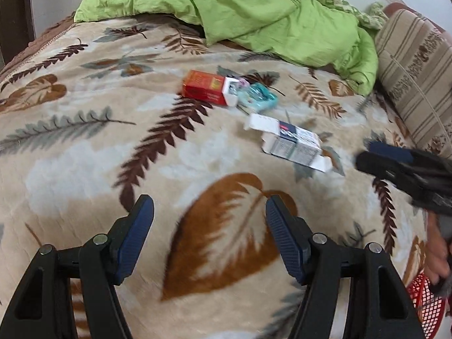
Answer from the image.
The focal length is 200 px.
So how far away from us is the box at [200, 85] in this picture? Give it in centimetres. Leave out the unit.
31.2

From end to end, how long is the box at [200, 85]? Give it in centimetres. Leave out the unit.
8.0

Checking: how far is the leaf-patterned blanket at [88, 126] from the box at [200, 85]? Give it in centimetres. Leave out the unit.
17.9

